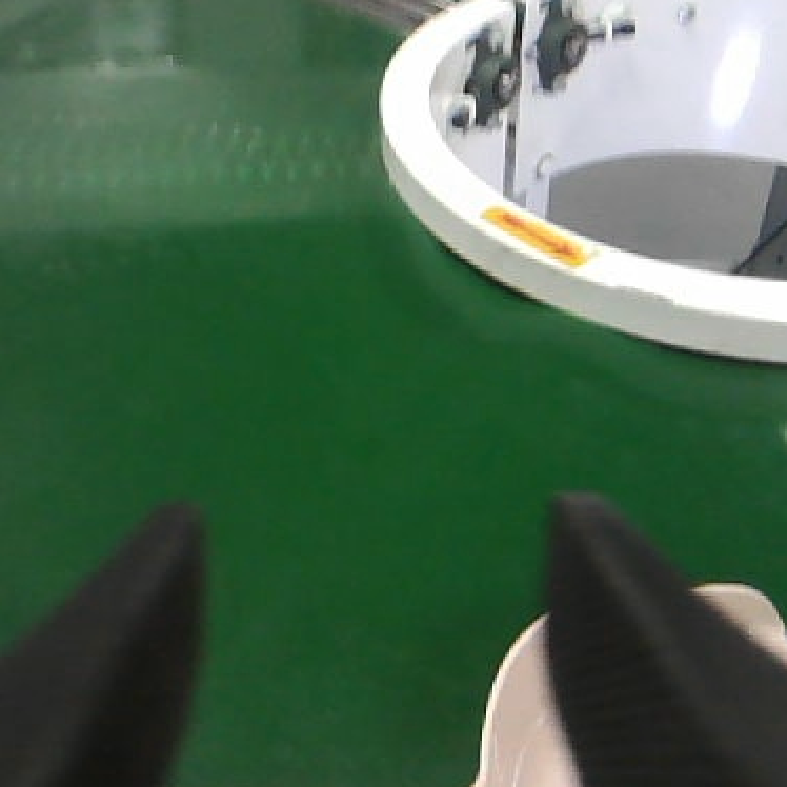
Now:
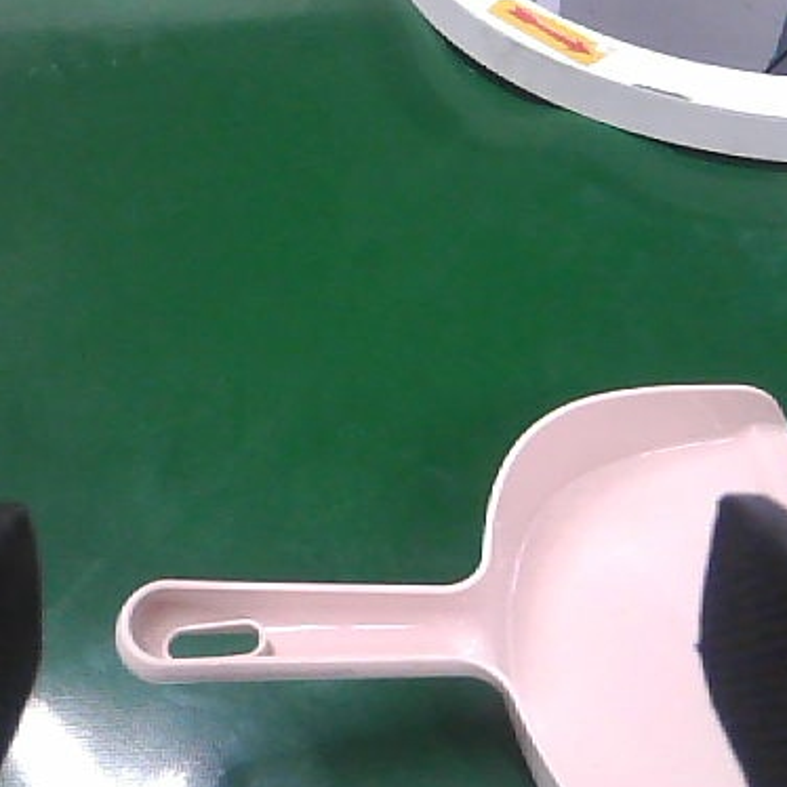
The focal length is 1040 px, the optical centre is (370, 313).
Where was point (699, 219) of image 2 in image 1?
[687, 415]
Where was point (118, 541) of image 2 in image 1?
hidden
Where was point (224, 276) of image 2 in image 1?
[223, 469]
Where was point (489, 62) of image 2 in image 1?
[481, 262]
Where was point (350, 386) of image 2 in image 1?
[346, 582]
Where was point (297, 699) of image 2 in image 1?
out of view
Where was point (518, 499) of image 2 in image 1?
[516, 705]
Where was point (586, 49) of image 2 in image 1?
[572, 252]
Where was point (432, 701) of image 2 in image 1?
out of view
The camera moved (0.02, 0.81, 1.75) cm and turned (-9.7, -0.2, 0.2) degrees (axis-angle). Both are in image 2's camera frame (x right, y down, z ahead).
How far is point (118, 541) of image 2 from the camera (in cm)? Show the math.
Match in image 1: hidden, so can't triangulate
Depth ~ 45.2 cm
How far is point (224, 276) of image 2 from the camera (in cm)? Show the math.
Match in image 1: (223, 469)
Lens distortion: small
Without the rotation = (223, 469) rotated by (9.7, 0.2, -0.2) degrees = (229, 292)
Shift in y = 292 - 276 = 16 px
Pixels from centre = 292 - 313 = -21 px
Depth = (focal length * move down - pixels from centre * move ahead) / shift = (1040 * 0.81 - (-21) * 1.75) / 16 = (842.4 - (-36.75)) / 16 = 879.15 / 16 = 54.9 cm
